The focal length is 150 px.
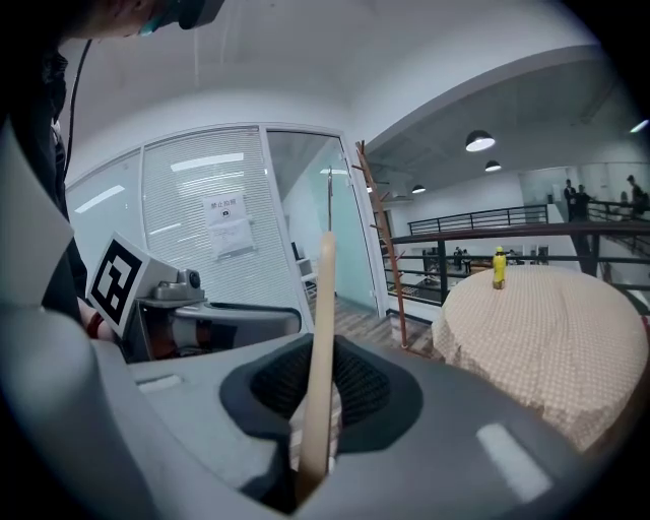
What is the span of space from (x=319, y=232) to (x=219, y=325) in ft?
8.91

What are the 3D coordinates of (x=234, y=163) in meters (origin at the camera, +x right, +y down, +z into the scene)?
(-0.791, -0.844, 1.091)

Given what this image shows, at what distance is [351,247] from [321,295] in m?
2.01

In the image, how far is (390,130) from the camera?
51.67 inches

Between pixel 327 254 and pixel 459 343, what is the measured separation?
0.60 m

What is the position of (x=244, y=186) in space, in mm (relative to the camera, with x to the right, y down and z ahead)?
(-686, -626, 1144)

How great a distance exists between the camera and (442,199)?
558.9 cm

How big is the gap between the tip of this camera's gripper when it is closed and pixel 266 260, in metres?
1.26

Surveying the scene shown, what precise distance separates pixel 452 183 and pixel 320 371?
7607mm

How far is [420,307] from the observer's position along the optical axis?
5.612 feet

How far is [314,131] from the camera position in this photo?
1434mm

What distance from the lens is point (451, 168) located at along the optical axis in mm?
4440

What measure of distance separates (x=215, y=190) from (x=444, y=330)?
1735mm

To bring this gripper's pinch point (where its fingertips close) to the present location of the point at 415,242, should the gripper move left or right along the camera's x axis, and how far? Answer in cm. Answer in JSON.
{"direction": "right", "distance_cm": 100.0}

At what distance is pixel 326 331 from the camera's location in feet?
0.32

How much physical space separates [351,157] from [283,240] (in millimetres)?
1319

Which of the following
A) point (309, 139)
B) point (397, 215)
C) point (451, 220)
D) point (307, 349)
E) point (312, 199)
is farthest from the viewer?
point (397, 215)

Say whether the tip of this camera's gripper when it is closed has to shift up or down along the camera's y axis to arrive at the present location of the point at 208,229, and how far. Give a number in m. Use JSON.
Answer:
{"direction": "up", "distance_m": 0.298}

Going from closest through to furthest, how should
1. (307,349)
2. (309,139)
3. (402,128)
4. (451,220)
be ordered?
(307,349)
(402,128)
(309,139)
(451,220)

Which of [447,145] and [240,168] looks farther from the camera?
[447,145]

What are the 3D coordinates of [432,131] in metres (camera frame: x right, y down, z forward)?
(2.975, -3.601, 3.031)

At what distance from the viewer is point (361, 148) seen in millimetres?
854

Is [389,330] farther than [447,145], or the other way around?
[447,145]

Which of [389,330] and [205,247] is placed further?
[389,330]

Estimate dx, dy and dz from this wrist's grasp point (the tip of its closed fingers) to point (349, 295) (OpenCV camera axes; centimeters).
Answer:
(40.0, 50.9, 233.4)

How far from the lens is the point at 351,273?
7.331 feet

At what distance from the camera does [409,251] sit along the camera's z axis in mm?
7417
